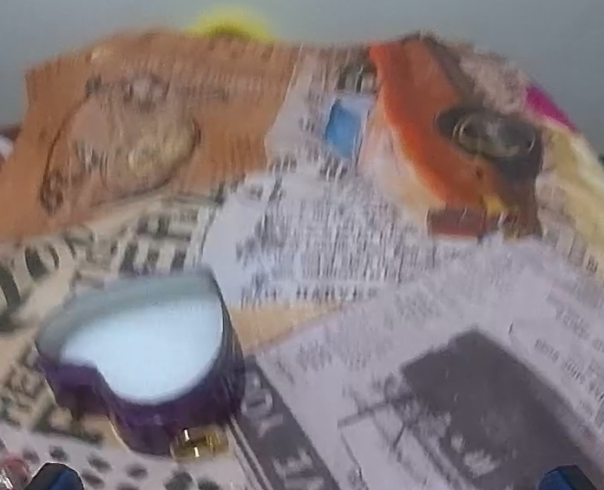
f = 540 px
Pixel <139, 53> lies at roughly 72.0 cm from the camera.
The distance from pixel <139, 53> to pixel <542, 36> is 113.6 cm.
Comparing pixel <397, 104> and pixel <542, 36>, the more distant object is pixel <542, 36>.
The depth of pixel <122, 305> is 27.2 cm.
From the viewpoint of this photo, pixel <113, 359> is 23.7 cm away.
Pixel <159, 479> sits 20.4 cm from the camera.
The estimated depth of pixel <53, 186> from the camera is 60.3 cm.
